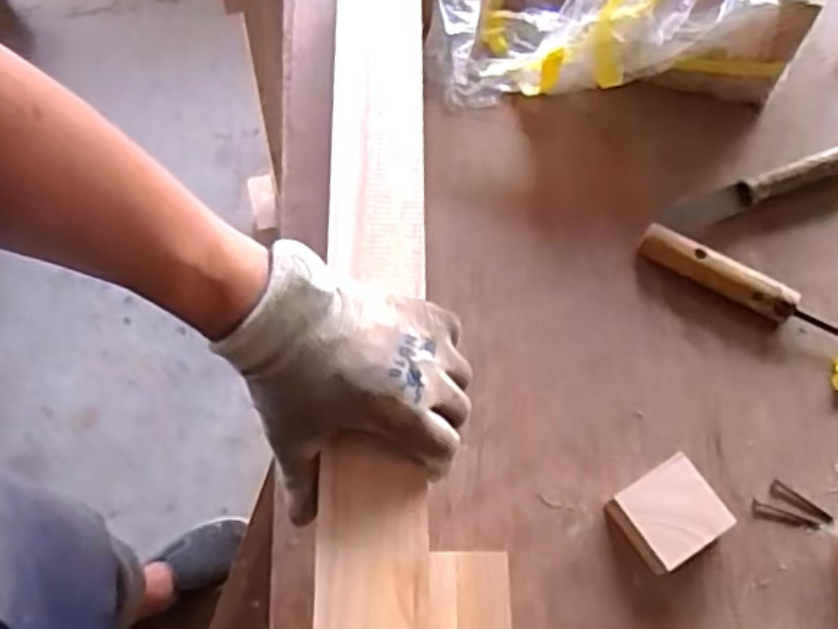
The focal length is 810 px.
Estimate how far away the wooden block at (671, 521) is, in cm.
56.1
